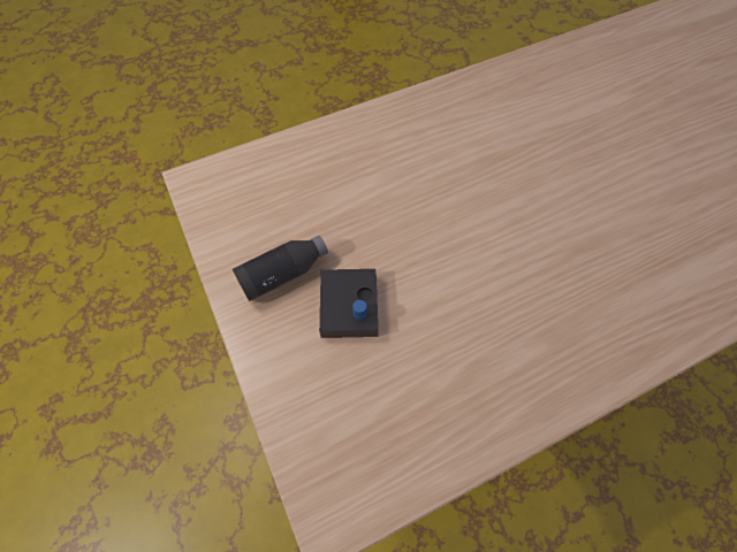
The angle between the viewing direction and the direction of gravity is 30°.
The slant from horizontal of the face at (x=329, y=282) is 0°.
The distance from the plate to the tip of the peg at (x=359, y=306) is 2.3 cm.
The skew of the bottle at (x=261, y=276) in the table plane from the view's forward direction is 60°.
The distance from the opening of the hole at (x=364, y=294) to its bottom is 0.7 cm.
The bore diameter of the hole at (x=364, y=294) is 2.2 cm.
